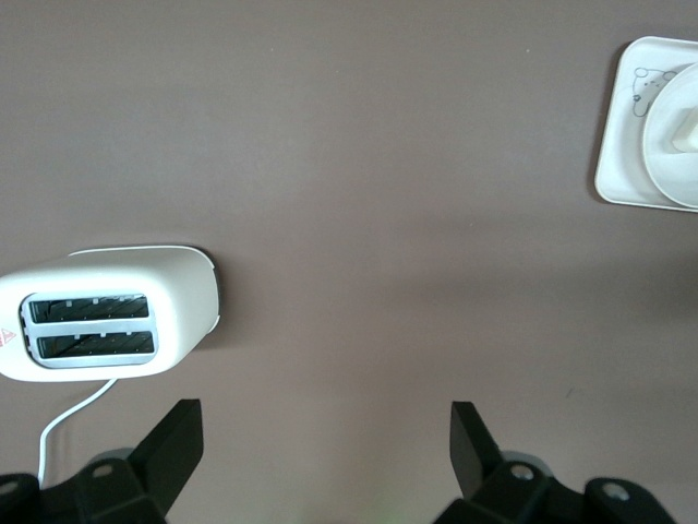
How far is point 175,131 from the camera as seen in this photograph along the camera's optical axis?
22.73 inches

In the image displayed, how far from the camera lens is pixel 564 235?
2.028ft

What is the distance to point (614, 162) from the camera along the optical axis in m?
0.593

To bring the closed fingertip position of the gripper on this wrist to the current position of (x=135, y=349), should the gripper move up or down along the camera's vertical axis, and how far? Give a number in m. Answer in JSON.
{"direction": "down", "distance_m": 0.036}

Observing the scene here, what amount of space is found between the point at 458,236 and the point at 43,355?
0.546 m

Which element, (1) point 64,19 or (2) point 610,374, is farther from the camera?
(2) point 610,374

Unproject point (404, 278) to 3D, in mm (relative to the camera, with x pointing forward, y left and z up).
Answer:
(625, -76, -18)

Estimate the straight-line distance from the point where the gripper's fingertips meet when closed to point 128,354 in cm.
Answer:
41.0

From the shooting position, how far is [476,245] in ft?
2.026

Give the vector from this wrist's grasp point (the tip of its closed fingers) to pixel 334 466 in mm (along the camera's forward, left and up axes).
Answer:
(516, 19, -261)

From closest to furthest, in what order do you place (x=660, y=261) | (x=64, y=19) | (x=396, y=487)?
1. (x=64, y=19)
2. (x=660, y=261)
3. (x=396, y=487)

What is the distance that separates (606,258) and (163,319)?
2.015 ft

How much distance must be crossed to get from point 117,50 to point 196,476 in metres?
0.640

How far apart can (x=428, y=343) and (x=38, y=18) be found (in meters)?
0.690

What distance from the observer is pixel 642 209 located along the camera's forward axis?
614 millimetres

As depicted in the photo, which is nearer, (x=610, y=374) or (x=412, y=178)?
(x=412, y=178)

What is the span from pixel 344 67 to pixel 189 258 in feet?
1.083

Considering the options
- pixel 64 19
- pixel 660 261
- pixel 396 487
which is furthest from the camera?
pixel 396 487

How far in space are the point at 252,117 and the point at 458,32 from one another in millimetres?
300

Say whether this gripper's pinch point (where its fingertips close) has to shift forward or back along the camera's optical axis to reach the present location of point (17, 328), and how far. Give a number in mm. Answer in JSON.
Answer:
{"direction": "forward", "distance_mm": 301}

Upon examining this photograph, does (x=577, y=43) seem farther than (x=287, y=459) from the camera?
No

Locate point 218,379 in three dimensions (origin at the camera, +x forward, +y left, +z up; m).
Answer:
(0.648, 0.206, -0.173)

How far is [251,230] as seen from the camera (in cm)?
60.6

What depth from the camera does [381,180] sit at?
0.597 m

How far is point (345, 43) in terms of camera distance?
56.2 centimetres

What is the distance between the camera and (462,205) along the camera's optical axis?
1.990 ft

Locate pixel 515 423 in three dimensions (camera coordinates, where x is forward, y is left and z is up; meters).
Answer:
(0.672, -0.260, -0.250)
